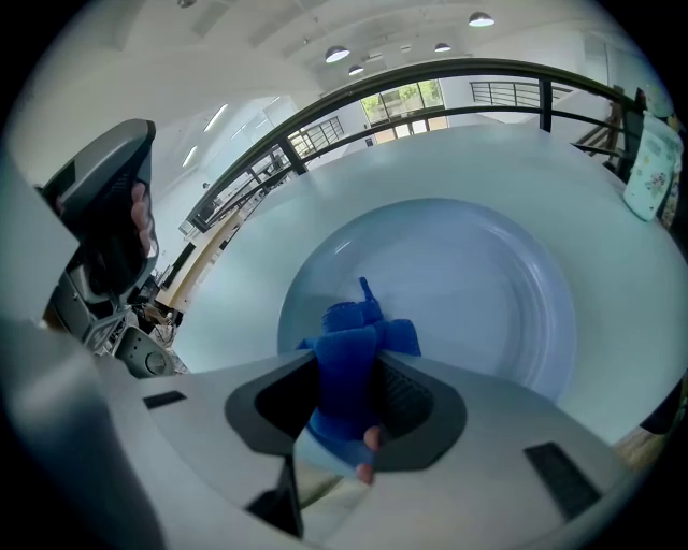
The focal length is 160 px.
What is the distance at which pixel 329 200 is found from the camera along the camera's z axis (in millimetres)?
355

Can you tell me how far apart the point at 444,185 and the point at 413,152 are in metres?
0.222

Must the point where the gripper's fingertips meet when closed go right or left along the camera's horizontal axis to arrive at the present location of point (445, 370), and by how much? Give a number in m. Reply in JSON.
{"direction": "right", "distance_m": 0.055}

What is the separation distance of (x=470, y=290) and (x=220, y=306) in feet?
1.342

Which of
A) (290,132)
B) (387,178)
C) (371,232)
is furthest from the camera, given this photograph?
(290,132)

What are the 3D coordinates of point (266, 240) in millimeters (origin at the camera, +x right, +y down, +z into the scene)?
(-193, -63, 372)

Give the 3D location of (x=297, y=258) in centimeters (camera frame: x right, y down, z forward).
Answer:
(-7.8, -1.2, 26.4)

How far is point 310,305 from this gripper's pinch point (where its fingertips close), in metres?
0.074

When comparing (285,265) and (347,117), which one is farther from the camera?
(347,117)

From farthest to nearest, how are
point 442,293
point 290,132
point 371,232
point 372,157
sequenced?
point 290,132 → point 372,157 → point 371,232 → point 442,293

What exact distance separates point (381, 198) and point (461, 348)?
0.256 meters

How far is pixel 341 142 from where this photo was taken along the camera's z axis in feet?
2.361

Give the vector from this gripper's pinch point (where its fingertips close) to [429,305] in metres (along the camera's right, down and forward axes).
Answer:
(0.084, -0.017, 0.025)

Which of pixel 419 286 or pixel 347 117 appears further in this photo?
pixel 347 117

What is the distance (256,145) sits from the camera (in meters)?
0.739

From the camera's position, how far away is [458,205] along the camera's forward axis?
0.148 metres

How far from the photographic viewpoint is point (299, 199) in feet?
1.496

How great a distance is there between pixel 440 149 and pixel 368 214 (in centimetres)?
32.8

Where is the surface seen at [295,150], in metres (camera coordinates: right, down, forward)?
(-0.282, -0.664, 0.792)

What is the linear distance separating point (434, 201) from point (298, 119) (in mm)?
866

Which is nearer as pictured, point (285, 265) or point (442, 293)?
point (442, 293)

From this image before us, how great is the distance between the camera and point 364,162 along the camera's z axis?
433 mm

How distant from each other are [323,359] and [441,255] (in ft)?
0.491

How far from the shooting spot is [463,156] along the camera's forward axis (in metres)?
0.258

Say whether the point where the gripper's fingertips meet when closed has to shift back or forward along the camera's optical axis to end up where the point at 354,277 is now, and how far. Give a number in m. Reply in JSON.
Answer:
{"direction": "forward", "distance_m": 0.079}

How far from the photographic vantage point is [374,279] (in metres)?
0.173

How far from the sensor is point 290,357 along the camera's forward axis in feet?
0.263
